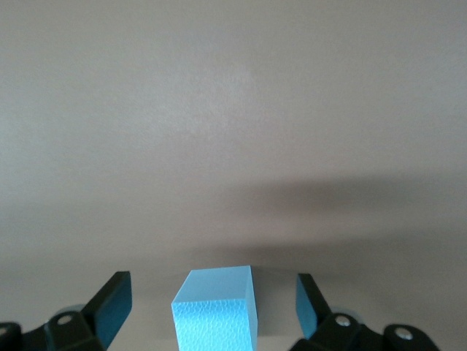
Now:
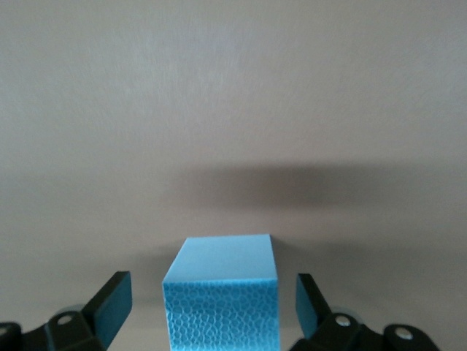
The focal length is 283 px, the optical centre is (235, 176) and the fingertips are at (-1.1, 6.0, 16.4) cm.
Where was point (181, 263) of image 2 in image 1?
[184, 290]
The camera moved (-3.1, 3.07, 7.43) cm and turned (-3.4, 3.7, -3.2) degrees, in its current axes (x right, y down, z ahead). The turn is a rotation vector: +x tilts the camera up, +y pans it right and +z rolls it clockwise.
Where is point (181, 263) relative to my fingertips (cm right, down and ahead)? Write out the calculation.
Same point in image 1: (184, 290)
Lens distortion: small
Corrected for the turn = (184, 290) rotated by (3.4, -3.7, 3.2) degrees = (160, 269)
Disparity in x = 160 - 181 = -21 px
Pixels from centre = 160 - 235 = -75 px
Depth = (focal length * move right - pixels from centre * move ahead) / disparity = (283 * (-3.1) - (-75) * 7.43) / (-21) = (-877.3 - (-557.25)) / (-21) = -320.05 / (-21) = 15.2 cm
Right of the camera = (x - centre x) * depth / focal length = (181 - 235) * 15.2 / 283 = -2.9 cm
Down from the camera = (y - centre y) * depth / focal length = (263 - 176) * 15.2 / 283 = 4.7 cm
From the fingertips = (right, down, depth) - fingertips = (-2.9, 4.7, 15.2) - (-1.1, 6.0, 16.4) = (-1.8, -1.3, -1.2) cm
If I closed now, would that point be between the fingertips? maybe
